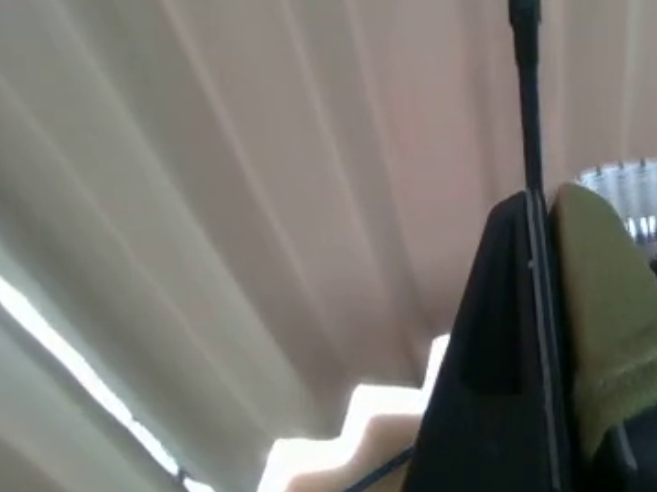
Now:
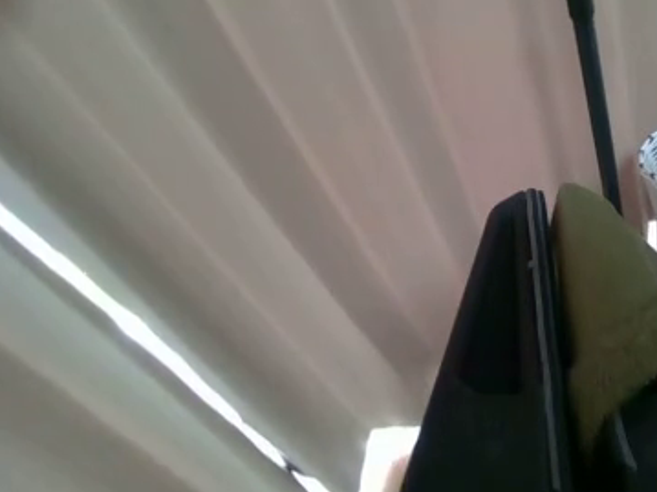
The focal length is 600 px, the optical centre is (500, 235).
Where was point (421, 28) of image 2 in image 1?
[372, 49]
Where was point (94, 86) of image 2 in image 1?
[21, 64]
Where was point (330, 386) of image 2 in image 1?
[235, 393]
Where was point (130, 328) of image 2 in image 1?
[22, 315]
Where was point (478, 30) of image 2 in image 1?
[427, 58]
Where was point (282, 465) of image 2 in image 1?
[174, 473]
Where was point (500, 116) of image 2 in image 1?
[439, 142]
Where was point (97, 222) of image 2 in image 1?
[5, 204]
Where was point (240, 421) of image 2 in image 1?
[135, 425]
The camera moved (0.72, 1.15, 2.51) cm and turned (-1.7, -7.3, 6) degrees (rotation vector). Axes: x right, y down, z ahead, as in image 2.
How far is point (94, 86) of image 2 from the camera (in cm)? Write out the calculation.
Same point in image 1: (21, 64)
Lens distortion: small
With the camera's turn undone = (21, 64) rotated by (1.7, 7.3, -6) degrees = (118, 104)
Shift in x = 118 - 94 = 24 px
Pixels from centre = 118 - 500 = -382 px
Depth = (focal length * move right - pixels from centre * move ahead) / shift = (600 * 0.72 - (-382) * 2.51) / 24 = (432 - (-958.82)) / 24 = 1390.82 / 24 = 58.0 cm
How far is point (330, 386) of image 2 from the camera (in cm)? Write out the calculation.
Same point in image 1: (235, 393)
Lens distortion: small
With the camera's turn undone = (235, 393) rotated by (1.7, 7.3, -6) degrees = (339, 389)
Shift in x = 339 - 330 = 9 px, too small to triangulate
Depth: about 96.4 cm
